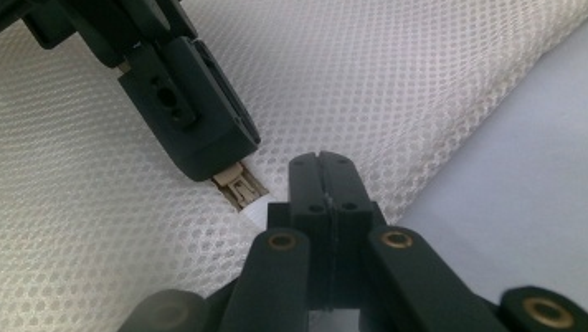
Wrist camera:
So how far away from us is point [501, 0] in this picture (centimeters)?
Maybe 15.9 centimeters.

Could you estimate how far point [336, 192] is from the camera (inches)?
It's about 3.2 inches away.

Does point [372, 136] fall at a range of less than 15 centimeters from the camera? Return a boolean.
true

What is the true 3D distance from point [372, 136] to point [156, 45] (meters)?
My estimate is 0.074 meters.

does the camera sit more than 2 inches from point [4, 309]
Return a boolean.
true

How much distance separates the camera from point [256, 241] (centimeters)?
About 6.9 centimeters.

